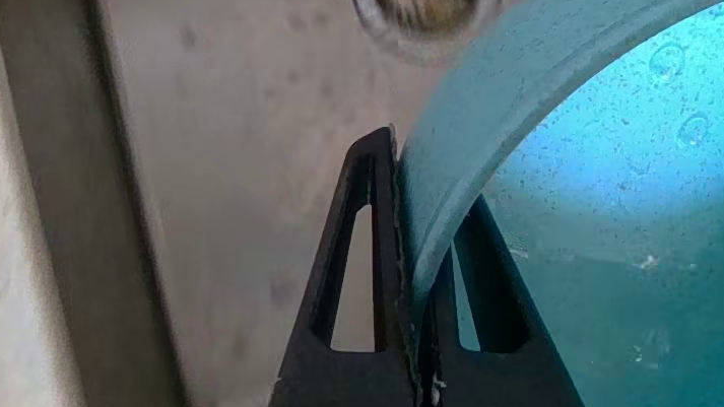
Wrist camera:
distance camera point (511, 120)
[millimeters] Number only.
85
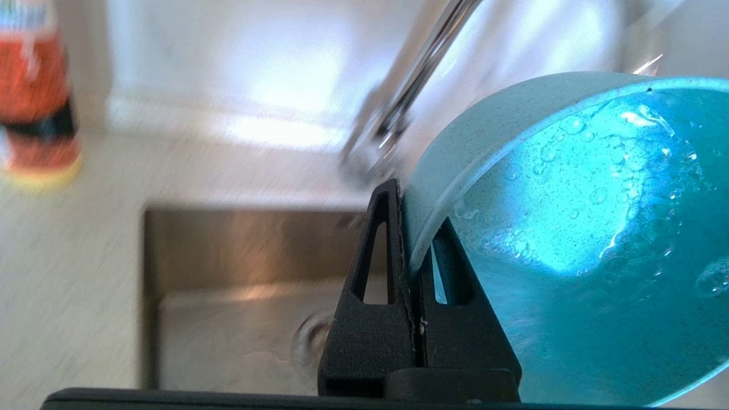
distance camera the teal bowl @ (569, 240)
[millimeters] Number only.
147
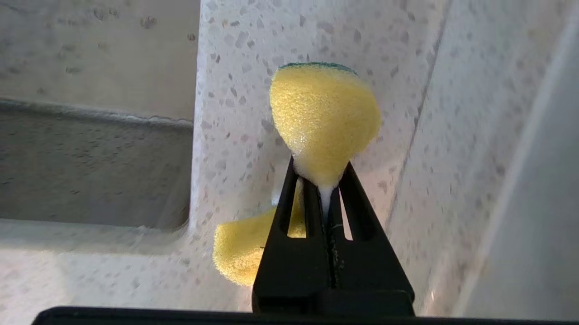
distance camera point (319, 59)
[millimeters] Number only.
121
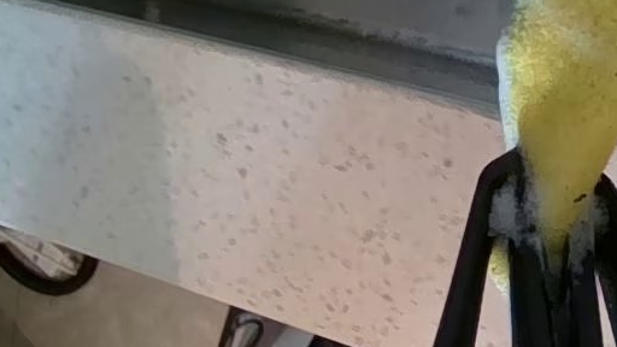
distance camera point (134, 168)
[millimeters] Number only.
345
